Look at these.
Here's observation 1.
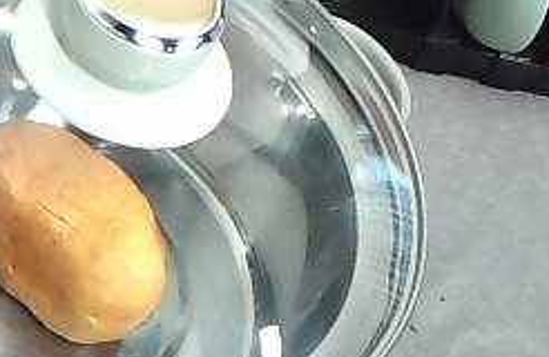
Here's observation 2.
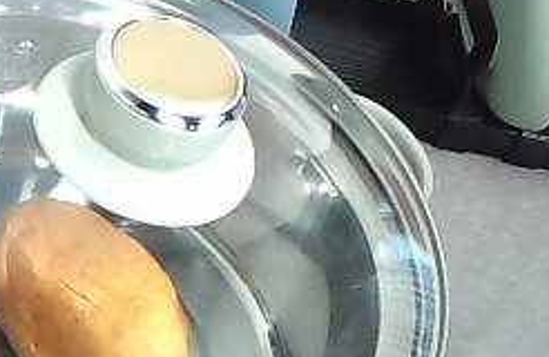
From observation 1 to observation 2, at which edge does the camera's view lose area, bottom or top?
bottom
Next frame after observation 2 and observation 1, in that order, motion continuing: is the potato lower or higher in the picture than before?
higher
